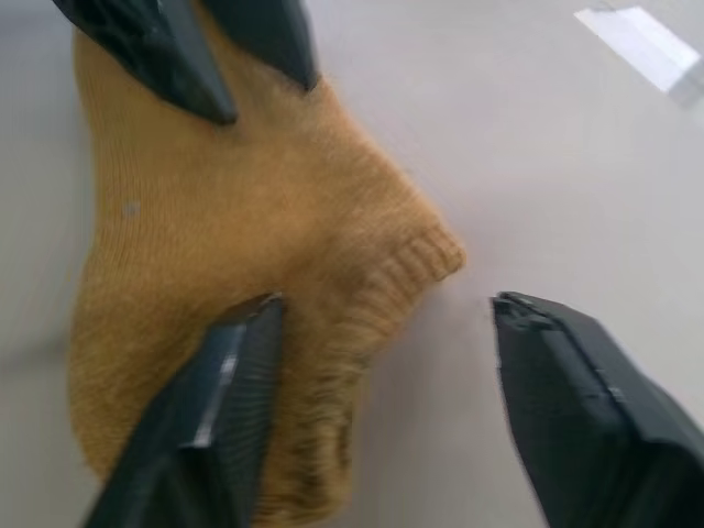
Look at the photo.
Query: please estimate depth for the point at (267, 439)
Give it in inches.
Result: The point at (267, 439) sits about 3.1 inches away.
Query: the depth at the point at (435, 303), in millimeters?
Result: It's 103 millimeters away.
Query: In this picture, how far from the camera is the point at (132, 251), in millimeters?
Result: I'd say 103 millimeters.
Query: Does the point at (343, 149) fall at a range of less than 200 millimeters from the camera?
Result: yes
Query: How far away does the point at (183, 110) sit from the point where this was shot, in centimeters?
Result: The depth is 11.5 centimeters.
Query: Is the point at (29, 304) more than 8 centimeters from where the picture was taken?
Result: yes
